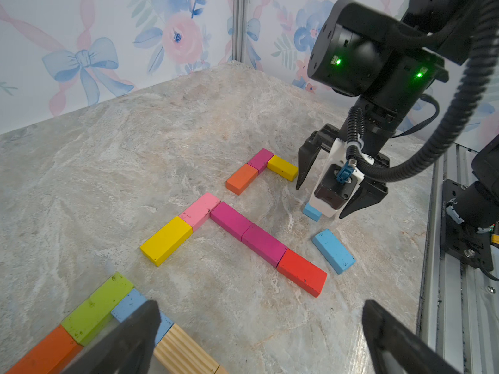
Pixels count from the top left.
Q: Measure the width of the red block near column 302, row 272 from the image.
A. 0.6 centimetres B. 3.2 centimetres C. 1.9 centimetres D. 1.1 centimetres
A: B. 3.2 centimetres
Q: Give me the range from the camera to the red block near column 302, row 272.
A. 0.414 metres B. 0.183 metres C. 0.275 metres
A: C. 0.275 metres
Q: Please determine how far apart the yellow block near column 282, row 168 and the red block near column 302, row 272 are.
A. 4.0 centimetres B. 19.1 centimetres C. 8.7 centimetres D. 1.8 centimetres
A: B. 19.1 centimetres
